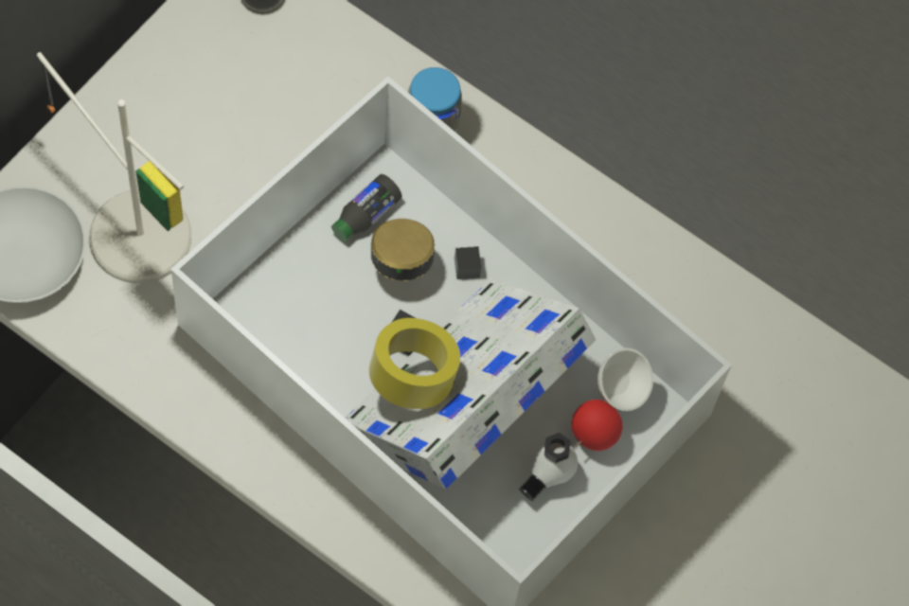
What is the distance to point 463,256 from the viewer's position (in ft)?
10.006

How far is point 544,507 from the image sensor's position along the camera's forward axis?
2939 millimetres

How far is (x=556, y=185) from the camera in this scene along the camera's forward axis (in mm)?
3145

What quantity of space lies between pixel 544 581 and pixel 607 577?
94mm

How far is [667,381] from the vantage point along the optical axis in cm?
301.5

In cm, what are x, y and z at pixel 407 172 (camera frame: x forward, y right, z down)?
(313.6, -6.5, -18.1)

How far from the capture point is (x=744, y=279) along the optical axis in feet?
10.168

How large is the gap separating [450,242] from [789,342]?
480 mm

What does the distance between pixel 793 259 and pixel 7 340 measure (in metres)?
1.400

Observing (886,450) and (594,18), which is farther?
(594,18)

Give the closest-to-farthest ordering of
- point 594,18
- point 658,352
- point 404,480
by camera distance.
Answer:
point 404,480 → point 658,352 → point 594,18

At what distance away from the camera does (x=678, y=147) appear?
4.123m

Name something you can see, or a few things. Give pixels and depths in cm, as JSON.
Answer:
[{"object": "block", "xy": [468, 262], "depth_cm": 304.6}, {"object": "bottle", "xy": [366, 207], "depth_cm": 305.9}]

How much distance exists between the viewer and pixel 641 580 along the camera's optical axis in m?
2.907

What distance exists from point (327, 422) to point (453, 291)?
12.68 inches

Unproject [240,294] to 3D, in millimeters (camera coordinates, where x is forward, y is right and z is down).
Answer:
(3042, -287, -11)

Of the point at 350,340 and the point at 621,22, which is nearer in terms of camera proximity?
the point at 350,340

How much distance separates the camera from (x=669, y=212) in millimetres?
4064
